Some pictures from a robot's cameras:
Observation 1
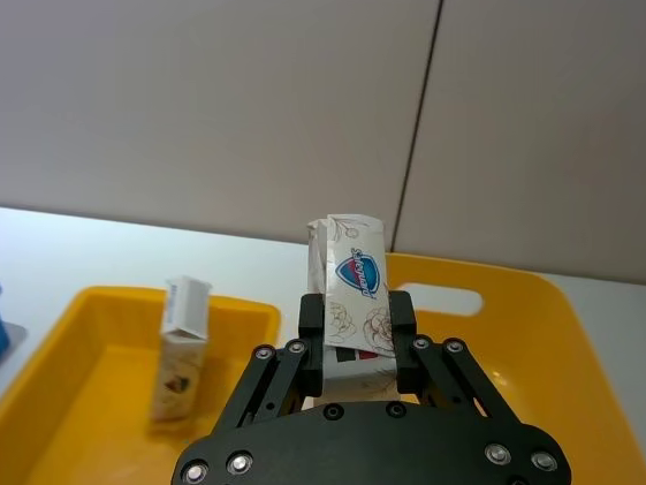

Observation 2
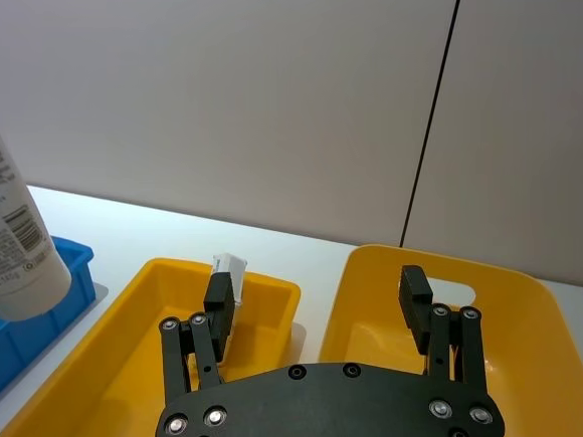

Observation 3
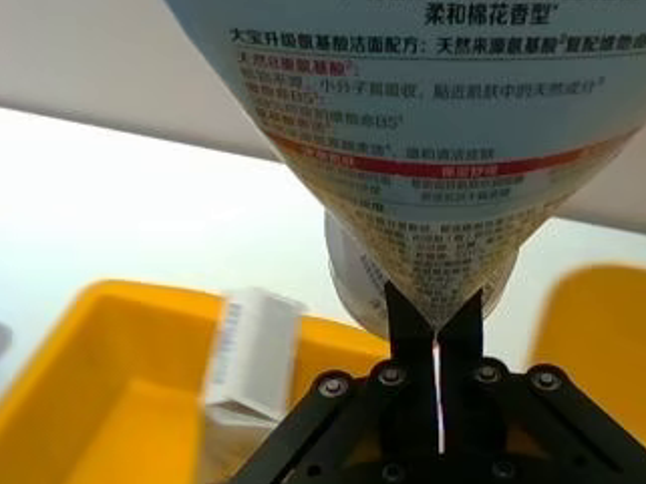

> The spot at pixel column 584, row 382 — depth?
15.2 inches
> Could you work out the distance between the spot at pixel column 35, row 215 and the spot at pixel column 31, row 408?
8.2 inches
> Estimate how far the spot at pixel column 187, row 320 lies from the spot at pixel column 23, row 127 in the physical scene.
12.0 inches
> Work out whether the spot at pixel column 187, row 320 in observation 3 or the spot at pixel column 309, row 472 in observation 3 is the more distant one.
the spot at pixel column 187, row 320 in observation 3
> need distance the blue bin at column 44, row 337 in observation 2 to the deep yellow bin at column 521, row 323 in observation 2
19.6 inches
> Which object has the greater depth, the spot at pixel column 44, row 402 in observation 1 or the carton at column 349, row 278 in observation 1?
the spot at pixel column 44, row 402 in observation 1
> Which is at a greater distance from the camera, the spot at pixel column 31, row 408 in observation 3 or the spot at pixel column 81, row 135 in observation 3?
the spot at pixel column 81, row 135 in observation 3
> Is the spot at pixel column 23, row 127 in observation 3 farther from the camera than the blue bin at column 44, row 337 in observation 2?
yes
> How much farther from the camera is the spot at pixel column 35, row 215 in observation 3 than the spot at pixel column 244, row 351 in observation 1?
4.7 inches
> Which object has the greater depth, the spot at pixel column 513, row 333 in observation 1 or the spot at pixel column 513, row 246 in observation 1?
the spot at pixel column 513, row 246 in observation 1
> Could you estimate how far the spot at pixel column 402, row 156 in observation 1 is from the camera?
19.6 inches
